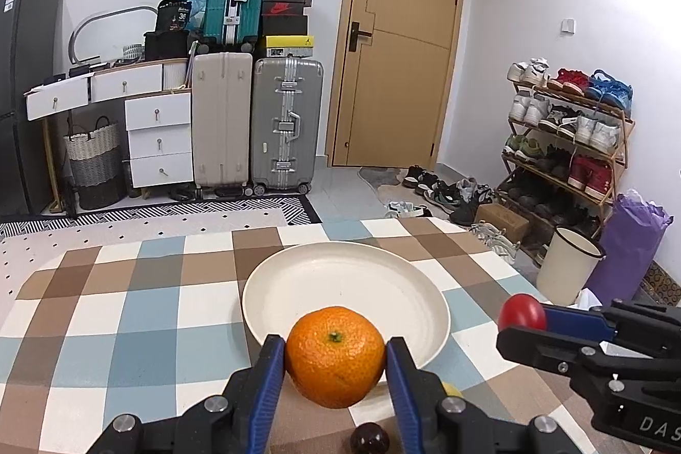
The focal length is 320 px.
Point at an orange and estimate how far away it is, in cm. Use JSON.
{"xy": [336, 349], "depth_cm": 11.0}
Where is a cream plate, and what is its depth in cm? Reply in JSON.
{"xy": [373, 281], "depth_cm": 35.6}
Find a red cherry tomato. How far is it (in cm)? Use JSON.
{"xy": [522, 309], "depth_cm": 14.2}
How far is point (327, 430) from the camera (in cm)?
20.7
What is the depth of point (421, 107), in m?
2.143
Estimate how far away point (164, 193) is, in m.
1.531
